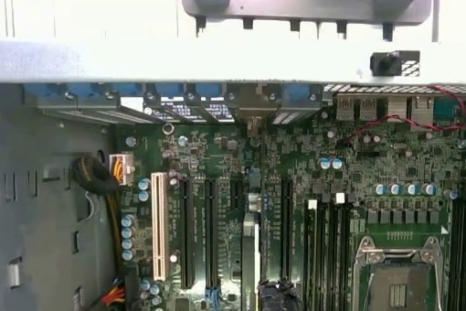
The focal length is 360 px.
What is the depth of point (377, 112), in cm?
27.7
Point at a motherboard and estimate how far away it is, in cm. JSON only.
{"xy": [324, 209], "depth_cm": 29.0}
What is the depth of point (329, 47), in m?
0.139
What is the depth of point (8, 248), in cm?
17.1
